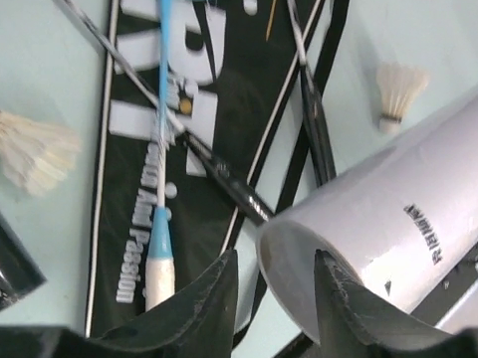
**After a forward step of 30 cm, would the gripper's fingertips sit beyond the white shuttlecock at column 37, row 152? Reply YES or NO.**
YES

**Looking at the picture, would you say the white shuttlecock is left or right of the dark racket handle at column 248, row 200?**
left

